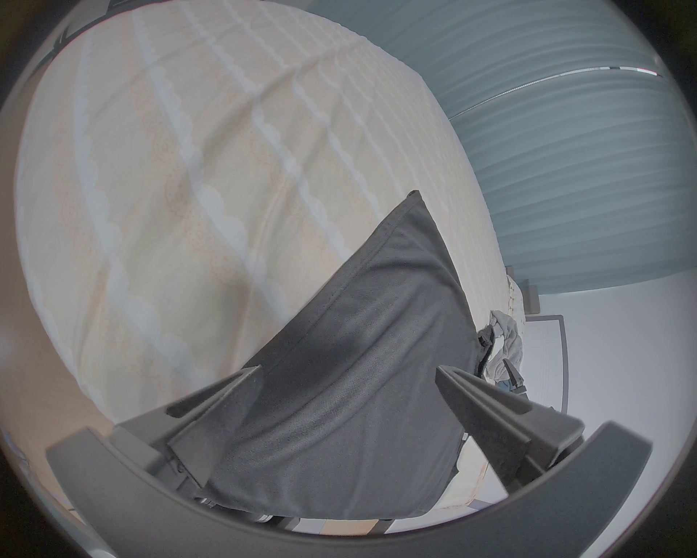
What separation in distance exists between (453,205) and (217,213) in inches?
19.66

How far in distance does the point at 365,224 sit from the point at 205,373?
0.623 ft

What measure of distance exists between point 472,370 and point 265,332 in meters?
0.483

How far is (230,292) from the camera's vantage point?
10.9 cm

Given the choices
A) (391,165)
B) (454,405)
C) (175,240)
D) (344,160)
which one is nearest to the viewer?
(454,405)

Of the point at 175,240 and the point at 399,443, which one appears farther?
the point at 399,443

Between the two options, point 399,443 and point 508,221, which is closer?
point 399,443

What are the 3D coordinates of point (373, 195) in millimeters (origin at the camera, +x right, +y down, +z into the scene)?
(30, -98, 212)

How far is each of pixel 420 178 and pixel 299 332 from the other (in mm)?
333

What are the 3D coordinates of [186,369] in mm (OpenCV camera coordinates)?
(-96, 55, 85)

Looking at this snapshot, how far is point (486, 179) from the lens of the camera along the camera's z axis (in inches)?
42.85

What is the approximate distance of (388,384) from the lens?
0.187 meters

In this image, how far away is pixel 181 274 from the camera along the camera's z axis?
9.0 centimetres

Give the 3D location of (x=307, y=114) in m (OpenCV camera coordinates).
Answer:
(-0.043, -0.177, 0.161)

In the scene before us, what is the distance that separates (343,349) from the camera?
154 millimetres

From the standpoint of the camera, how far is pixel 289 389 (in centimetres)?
11.9

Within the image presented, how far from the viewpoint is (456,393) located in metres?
0.067

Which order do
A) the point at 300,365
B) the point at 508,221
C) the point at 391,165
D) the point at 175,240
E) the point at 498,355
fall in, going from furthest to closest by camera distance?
1. the point at 508,221
2. the point at 498,355
3. the point at 391,165
4. the point at 300,365
5. the point at 175,240

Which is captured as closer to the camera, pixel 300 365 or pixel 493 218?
pixel 300 365

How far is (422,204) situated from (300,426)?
0.312 meters

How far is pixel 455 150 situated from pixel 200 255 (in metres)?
0.929

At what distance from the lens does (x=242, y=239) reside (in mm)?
117

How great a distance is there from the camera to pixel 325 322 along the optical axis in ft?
0.488
